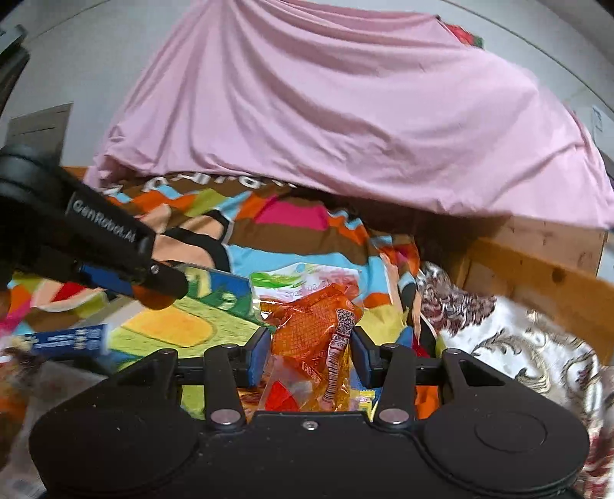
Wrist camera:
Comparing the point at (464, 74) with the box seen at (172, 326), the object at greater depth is the point at (464, 74).
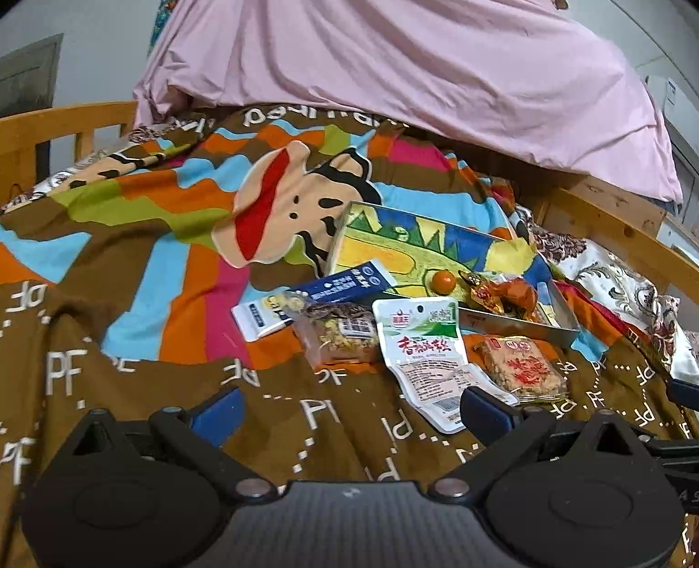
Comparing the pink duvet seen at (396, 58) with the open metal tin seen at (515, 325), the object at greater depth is the pink duvet.
